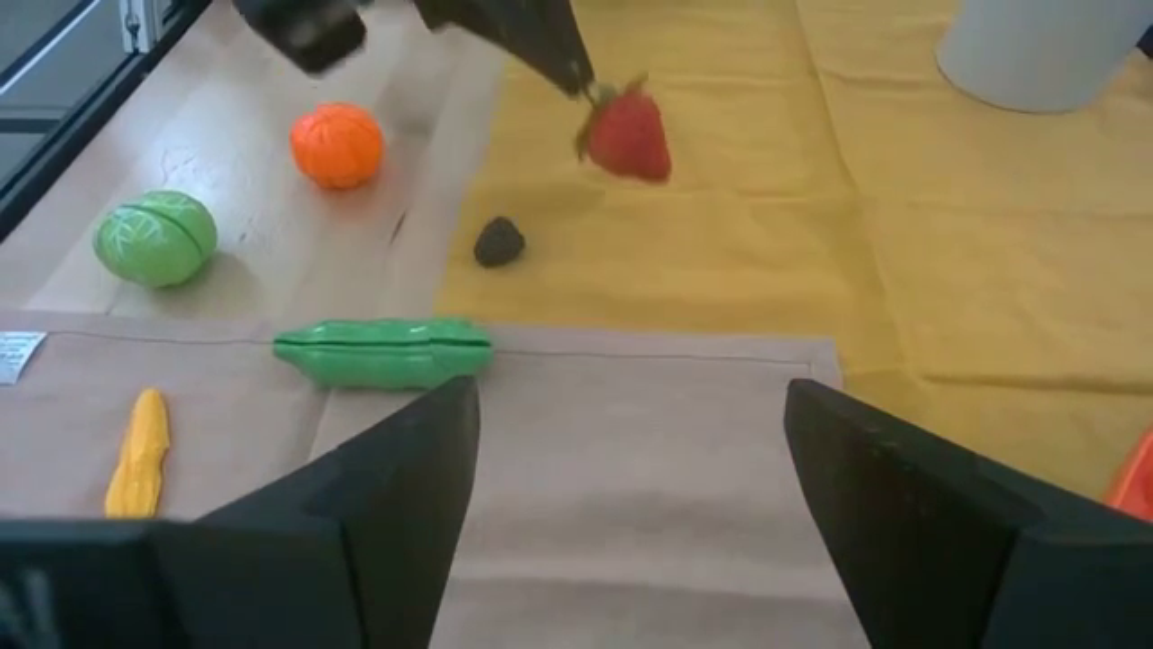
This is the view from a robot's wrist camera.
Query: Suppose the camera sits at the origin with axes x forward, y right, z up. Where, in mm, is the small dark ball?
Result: (302, -38, 37)
